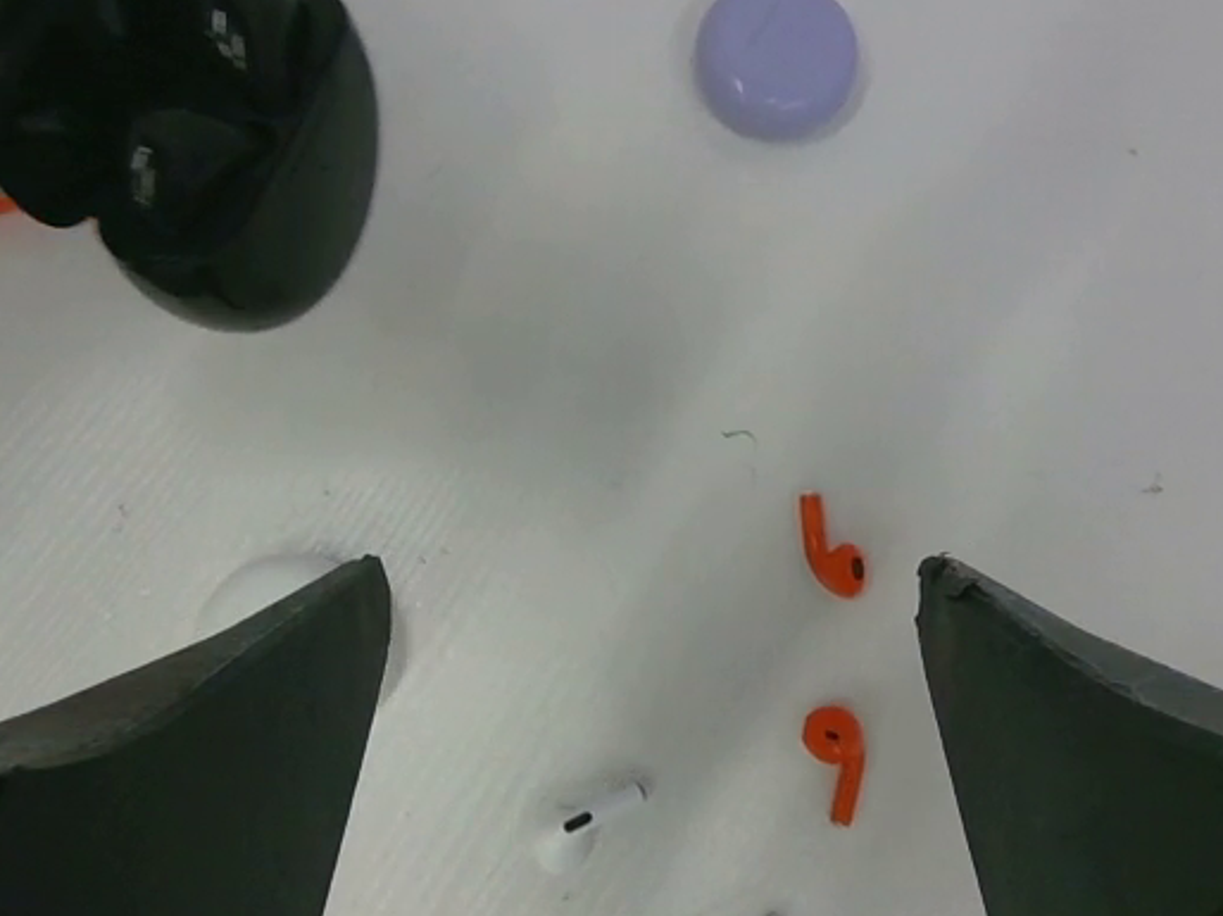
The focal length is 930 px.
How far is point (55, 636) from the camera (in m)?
0.255
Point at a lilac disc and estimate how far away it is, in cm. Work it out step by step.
Pixel: (776, 46)
Endpoints: (695, 58), (857, 58)
Size in pixels = 857 - 695 = 162 px
Physical size: about 4.8 cm
Depth = focal length * physical size / size in pixels = 930 * 4.8 / 162 = 27.6 cm
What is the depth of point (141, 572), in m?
0.259
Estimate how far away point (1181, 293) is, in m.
0.285
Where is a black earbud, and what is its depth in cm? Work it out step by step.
Pixel: (253, 15)
Endpoints: (210, 41), (308, 41)
Size in pixels = 308 - 210 = 98 px
Physical size: about 1.2 cm
Depth = focal length * physical size / size in pixels = 930 * 1.2 / 98 = 11.4 cm
